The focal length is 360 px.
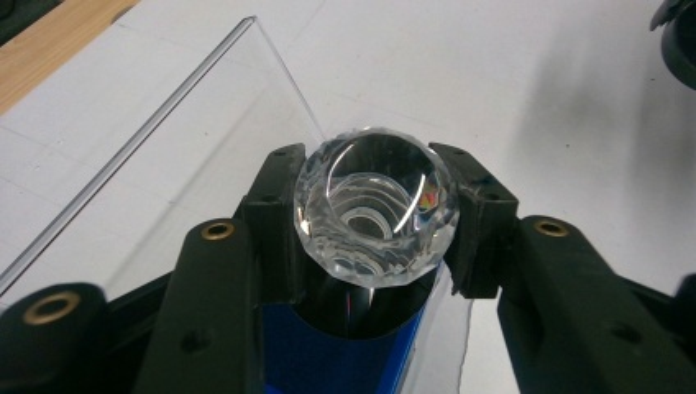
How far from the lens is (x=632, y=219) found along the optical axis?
0.20 meters

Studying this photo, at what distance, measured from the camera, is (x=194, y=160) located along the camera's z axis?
0.23 m

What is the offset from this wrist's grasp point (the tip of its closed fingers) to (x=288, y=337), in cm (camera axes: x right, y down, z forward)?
(-3.3, 6.9, 5.7)

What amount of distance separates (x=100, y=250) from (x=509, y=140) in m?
0.26

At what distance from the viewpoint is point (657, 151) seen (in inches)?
8.92

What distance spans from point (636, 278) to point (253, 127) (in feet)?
0.80

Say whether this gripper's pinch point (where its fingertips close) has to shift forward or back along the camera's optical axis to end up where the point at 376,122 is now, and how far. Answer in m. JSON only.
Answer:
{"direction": "forward", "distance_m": 0.136}

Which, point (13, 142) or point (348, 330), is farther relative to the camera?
point (13, 142)

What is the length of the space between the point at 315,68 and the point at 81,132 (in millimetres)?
170

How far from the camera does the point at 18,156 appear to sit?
0.23 metres

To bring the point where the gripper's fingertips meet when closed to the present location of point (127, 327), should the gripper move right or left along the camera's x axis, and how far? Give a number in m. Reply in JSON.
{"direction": "left", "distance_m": 0.046}

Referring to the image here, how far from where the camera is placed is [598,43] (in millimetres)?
276

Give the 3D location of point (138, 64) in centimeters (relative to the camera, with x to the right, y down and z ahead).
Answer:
(-16.4, -10.3, 27.6)

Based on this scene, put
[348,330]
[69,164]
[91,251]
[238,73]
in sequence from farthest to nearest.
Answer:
[238,73] → [69,164] → [91,251] → [348,330]

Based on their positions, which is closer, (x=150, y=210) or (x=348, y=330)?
(x=348, y=330)

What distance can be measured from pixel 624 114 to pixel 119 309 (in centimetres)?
30.2

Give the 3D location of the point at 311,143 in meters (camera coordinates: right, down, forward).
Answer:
(-0.025, -0.036, 0.236)

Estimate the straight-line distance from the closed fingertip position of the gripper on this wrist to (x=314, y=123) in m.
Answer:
0.15

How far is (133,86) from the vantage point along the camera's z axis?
0.26 m

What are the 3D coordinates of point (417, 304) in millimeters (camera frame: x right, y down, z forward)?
(20, 31, 104)

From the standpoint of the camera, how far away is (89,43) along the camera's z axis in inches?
11.36

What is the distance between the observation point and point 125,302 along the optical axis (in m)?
0.07

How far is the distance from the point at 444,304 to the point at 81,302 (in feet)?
0.53

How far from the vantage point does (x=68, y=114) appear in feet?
0.83

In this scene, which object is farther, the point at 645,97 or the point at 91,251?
the point at 645,97

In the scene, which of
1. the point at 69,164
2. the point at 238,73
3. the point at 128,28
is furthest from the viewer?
the point at 128,28

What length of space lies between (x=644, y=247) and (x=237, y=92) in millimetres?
275
